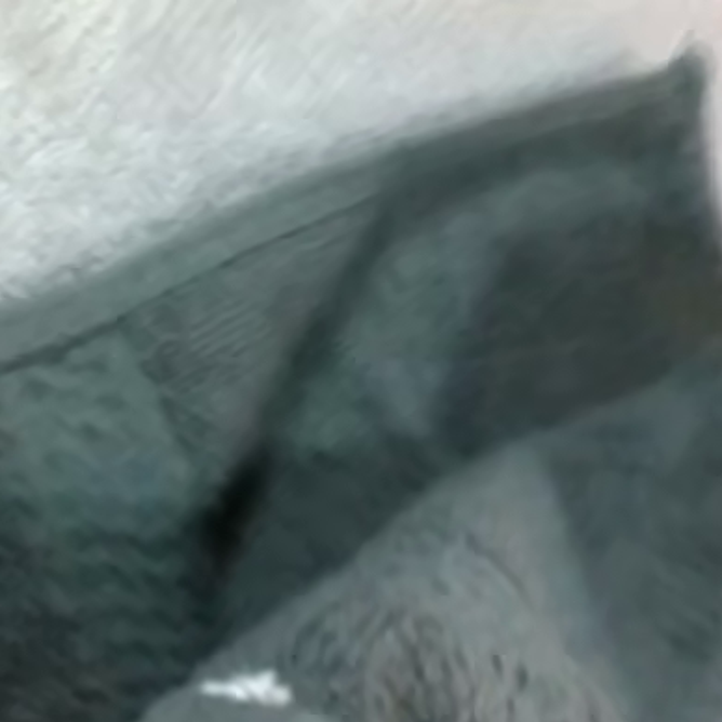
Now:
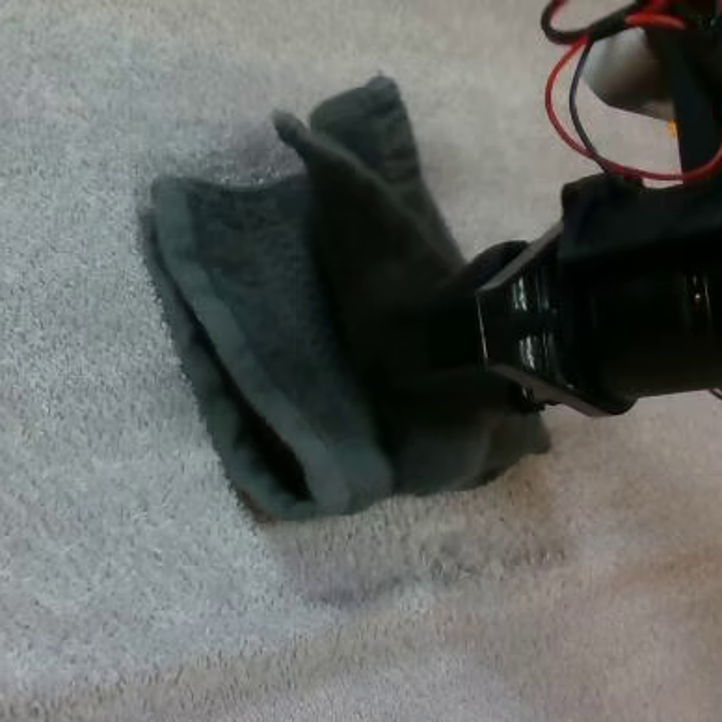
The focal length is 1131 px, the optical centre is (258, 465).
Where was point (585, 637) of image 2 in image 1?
out of view
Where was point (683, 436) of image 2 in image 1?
out of view
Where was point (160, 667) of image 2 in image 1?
out of view
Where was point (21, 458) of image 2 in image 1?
out of view
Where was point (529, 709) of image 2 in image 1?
out of view
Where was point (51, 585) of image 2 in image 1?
out of view
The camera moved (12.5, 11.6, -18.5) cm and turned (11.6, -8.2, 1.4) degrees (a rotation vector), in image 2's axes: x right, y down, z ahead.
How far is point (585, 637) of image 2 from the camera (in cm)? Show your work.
Match in image 1: out of view, so can't triangulate
Depth by eye: about 47.8 cm
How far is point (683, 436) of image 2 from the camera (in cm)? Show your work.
Match in image 1: out of view, so can't triangulate
Depth by eye: about 56.0 cm
